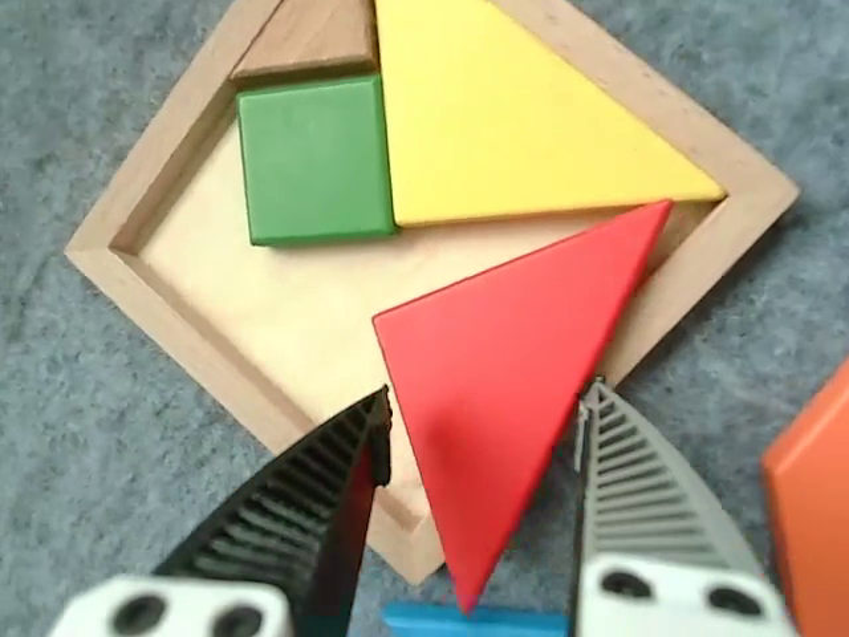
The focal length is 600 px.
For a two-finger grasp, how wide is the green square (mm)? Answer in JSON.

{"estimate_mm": 34}

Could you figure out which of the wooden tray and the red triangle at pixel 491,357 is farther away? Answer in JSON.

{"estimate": "wooden tray"}

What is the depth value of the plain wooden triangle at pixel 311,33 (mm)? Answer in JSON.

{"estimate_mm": 135}

